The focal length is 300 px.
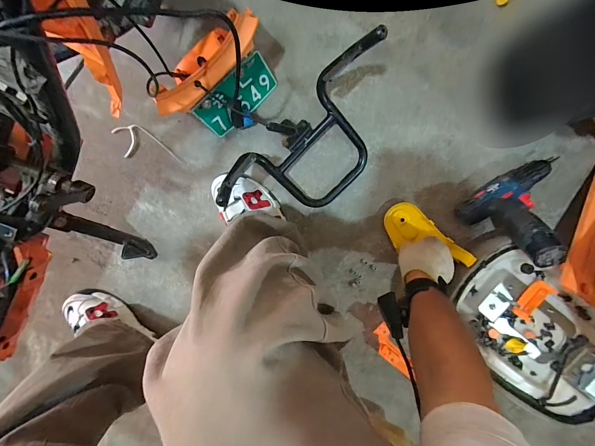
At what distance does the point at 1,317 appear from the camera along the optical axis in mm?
464

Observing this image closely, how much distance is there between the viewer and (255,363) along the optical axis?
16.9cm

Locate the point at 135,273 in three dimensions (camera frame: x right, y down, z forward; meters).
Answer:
(-0.356, 0.112, 0.668)

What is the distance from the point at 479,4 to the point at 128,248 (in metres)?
0.855

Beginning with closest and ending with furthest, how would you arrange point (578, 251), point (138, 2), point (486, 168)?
point (138, 2), point (578, 251), point (486, 168)

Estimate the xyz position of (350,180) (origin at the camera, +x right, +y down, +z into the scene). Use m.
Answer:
(0.111, -0.087, 0.629)

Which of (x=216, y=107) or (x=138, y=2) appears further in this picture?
(x=216, y=107)

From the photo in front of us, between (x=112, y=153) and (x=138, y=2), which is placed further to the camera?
(x=112, y=153)

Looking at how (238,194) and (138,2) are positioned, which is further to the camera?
(238,194)

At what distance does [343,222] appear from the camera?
0.636 m

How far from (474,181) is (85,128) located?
80.7 cm

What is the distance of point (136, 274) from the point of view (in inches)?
26.28

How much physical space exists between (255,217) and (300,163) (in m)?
0.229

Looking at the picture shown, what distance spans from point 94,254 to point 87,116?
0.954 ft

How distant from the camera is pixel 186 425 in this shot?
166mm

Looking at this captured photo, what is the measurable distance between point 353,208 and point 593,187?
0.456 metres

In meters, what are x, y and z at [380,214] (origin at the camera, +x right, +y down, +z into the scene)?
(0.173, -0.017, 0.630)

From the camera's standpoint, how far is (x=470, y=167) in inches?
24.42

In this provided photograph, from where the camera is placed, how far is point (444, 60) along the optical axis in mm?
596

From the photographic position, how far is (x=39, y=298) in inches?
26.55

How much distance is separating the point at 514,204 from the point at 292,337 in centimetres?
55.4

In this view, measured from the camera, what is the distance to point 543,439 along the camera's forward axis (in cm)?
68.8

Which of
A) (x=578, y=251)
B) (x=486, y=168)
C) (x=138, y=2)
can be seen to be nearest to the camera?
(x=138, y=2)
